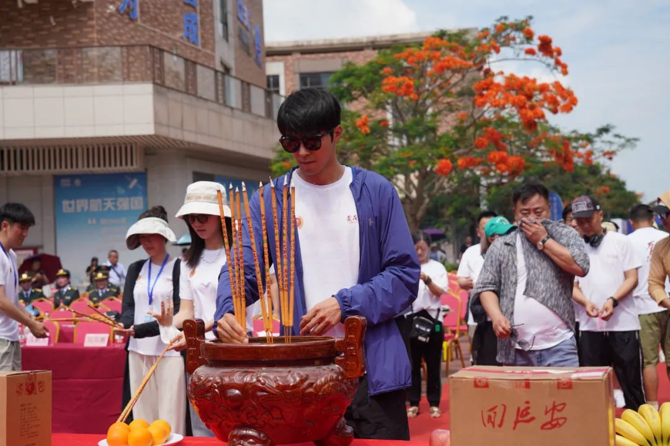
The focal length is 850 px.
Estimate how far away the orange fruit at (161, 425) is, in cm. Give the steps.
Opposite edges: (150, 424), (170, 434)
True span ≈ 6.2 cm
Apparent span = √((170 - 150)² + (434 - 424)²) = 22 px
Distance = focal length · true span / apparent span = 850 · 6.2 / 22 = 239.5 cm
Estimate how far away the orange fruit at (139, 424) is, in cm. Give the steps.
Opposite edges: (128, 425), (148, 423)
True span ≈ 5.3 cm
Apparent span = √((148 - 128)² + (425 - 423)²) = 20 px
Distance = focal length · true span / apparent span = 850 · 5.3 / 20 = 225.2 cm
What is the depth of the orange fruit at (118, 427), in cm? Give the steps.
Opposite edges: (108, 428), (129, 426)
True span ≈ 5.5 cm
Apparent span = √((129 - 108)² + (428 - 426)²) = 21 px
Distance = focal length · true span / apparent span = 850 · 5.5 / 21 = 222.6 cm
